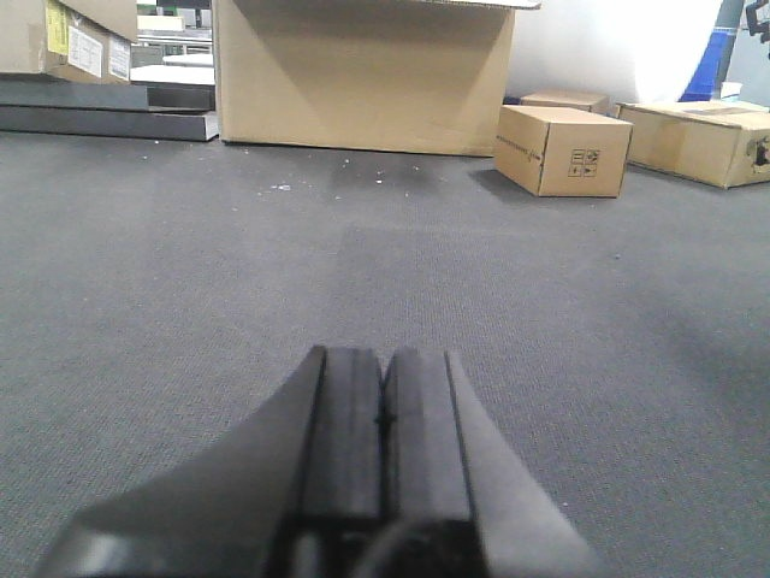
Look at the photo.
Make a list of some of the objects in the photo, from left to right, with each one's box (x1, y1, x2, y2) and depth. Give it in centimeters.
- large cardboard box: [0, 0, 137, 83], 93.2 cm
- black metal platform: [0, 76, 219, 142], 91.9 cm
- large cardboard box: [214, 0, 539, 155], 90.6 cm
- small brown cardboard box: [494, 106, 632, 197], 73.1 cm
- small brown cardboard box: [521, 90, 609, 114], 96.2 cm
- small brown cardboard box: [618, 101, 770, 189], 84.3 cm

